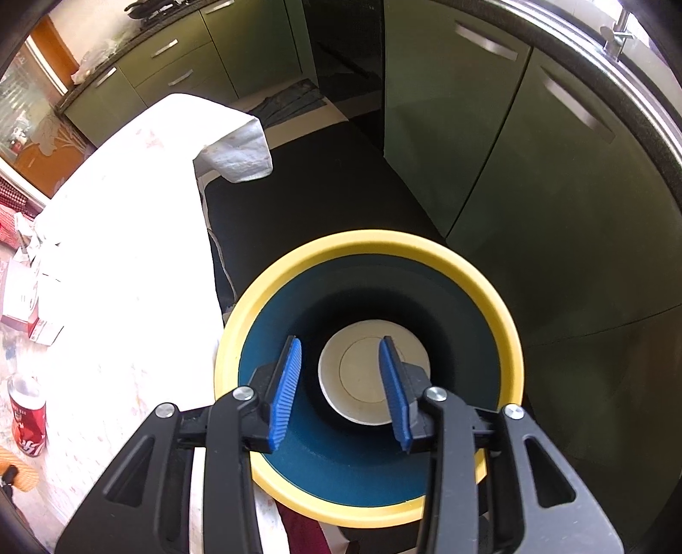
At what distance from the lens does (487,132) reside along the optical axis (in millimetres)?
397

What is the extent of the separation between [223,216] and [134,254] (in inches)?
35.96

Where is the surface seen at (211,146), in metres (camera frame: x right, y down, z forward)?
(-0.192, -0.196, 0.325)

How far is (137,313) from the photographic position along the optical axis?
154 mm

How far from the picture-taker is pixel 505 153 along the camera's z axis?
0.384 m

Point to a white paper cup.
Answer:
(363, 380)

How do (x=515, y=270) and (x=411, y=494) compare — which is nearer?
(x=411, y=494)

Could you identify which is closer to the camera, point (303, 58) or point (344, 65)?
point (344, 65)

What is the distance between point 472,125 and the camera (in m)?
0.421

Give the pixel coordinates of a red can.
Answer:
(28, 414)

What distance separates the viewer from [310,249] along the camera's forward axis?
0.682 ft

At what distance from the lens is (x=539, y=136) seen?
28.6 cm

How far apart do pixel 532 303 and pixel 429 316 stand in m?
0.432

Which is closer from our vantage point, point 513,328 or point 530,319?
point 513,328

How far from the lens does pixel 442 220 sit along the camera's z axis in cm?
76.6

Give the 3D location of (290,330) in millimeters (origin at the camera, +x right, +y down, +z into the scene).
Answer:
(-50, 52, 253)

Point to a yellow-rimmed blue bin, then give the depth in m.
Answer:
(500,307), 0.177 m

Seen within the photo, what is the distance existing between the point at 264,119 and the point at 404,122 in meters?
0.892

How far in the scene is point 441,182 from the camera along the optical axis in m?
0.661

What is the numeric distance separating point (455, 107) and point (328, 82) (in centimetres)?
81.3
